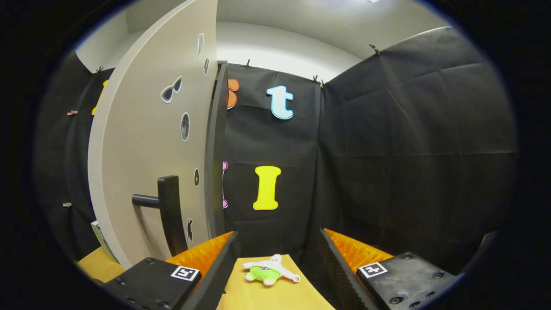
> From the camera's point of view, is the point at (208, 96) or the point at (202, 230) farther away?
the point at (208, 96)
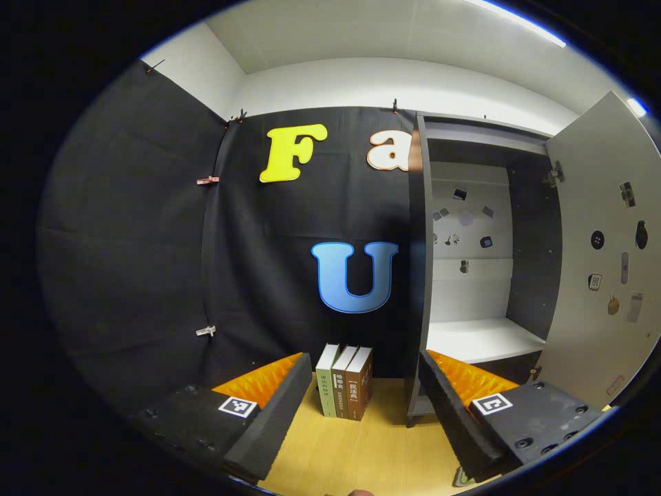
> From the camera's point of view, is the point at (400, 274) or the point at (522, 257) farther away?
the point at (400, 274)
